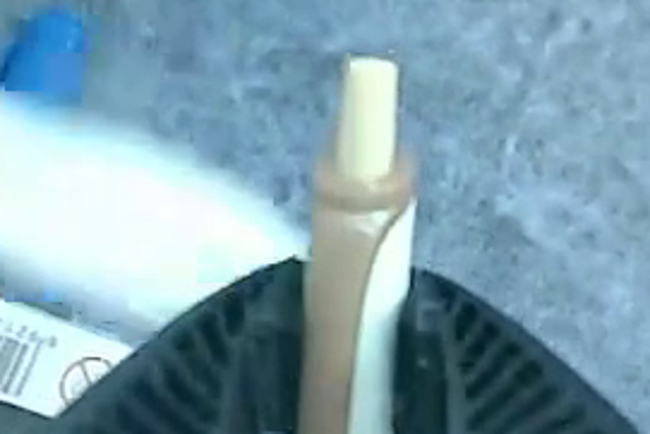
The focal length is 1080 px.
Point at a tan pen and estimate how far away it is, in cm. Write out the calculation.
Location: (358, 214)
Edges: (302, 359), (391, 366)
Size in the image = sqrt((391 - 302)^2 + (366 - 359)^2) = 89 px
Actual size: about 1.0 cm
Depth = focal length * actual size / size in the image = 1080 * 1.0 / 89 = 12.1 cm
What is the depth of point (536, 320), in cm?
20.7
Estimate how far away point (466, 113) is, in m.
0.212
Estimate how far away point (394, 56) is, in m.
0.213
